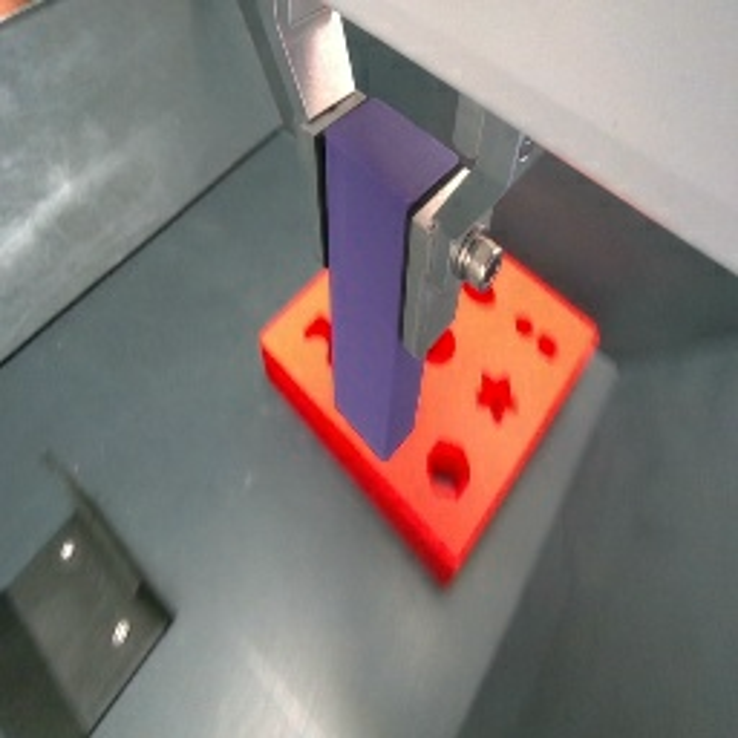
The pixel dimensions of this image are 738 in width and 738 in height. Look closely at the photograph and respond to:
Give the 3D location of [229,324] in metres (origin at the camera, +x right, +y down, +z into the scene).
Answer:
(-0.142, -0.036, 0.487)

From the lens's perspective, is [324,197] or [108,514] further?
[108,514]

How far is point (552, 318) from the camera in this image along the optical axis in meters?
0.431

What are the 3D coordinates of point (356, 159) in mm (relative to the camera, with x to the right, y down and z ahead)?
(-1, -45, 128)

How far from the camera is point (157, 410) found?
44.0 centimetres

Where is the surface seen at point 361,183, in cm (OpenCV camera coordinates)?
(0.0, -4.0, 13.0)

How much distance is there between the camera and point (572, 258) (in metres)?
0.458

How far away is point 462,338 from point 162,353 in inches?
12.07

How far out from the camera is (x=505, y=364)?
408 millimetres

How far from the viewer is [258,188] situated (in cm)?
58.2

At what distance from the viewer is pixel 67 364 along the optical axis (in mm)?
462

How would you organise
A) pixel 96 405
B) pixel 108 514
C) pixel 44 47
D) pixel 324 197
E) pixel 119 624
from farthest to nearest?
pixel 44 47 → pixel 96 405 → pixel 108 514 → pixel 119 624 → pixel 324 197

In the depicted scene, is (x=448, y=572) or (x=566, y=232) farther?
(x=566, y=232)

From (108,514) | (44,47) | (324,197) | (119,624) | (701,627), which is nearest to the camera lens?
(324,197)

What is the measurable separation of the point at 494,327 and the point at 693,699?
25.2cm

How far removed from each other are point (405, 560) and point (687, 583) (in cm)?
19.9

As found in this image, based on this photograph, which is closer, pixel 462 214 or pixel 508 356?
pixel 462 214

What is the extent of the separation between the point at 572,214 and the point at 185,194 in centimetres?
44.7

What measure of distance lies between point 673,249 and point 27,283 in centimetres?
63.0

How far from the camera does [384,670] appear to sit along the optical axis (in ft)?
1.138

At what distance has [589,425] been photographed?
44.0cm

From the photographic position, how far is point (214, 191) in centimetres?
58.0
